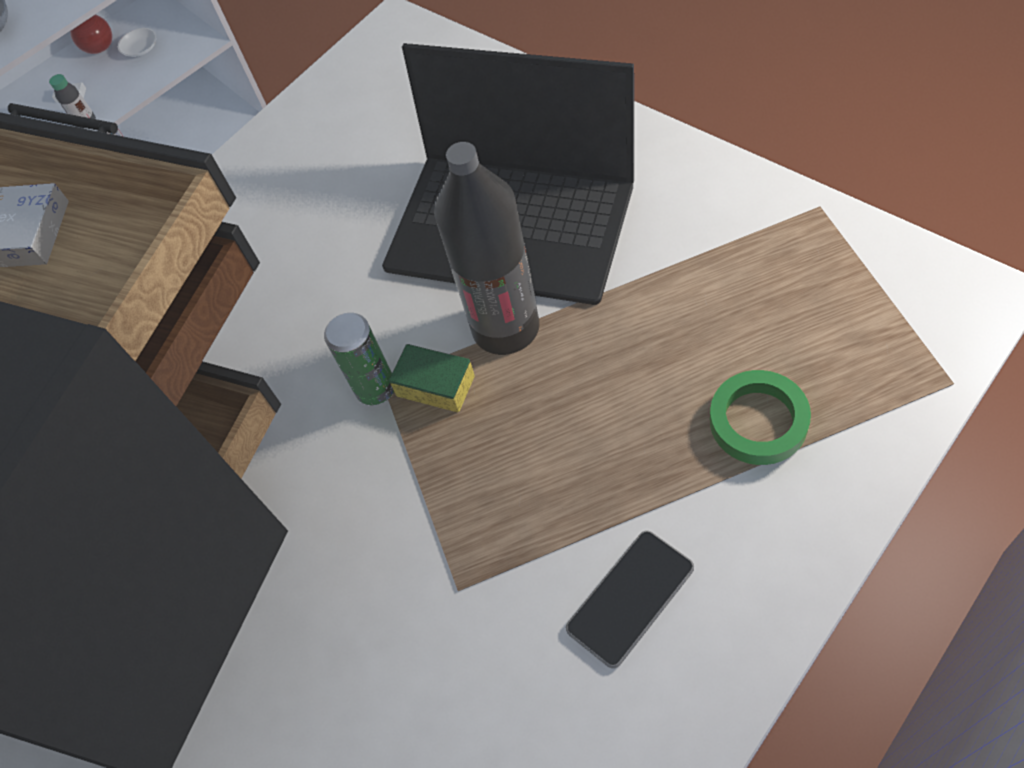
[request] distance from camera to the spot at x=354, y=17 (centimetres)? Tell me briefly.
[reply] About 265.9 cm.
[request] Measure the can @ x=359, y=358 to the phone @ x=629, y=599, straight line. Report lengths in centimetres. Tell me briefly.
[reply] They're about 40.1 cm apart.
[request] how far the spot at x=848, y=439 from the laptop @ x=534, y=148
Report lengths in centimetres. Tell me briefly.
[reply] It's about 55.9 cm.
[request] I'd like the distance from the camera to the can @ x=359, y=358. Report lengths in centimetres. Tell me briefly.
[reply] Depth: 109.7 cm.
[request] depth from camera for the phone @ x=629, y=599
Report lengths in centimetres. Tell me briefly.
[reply] The depth is 102.0 cm.
[request] What's the distance from my viewpoint to the spot at x=848, y=439 (centimetres)? Tell me briefly.
[reply] 108.6 cm.
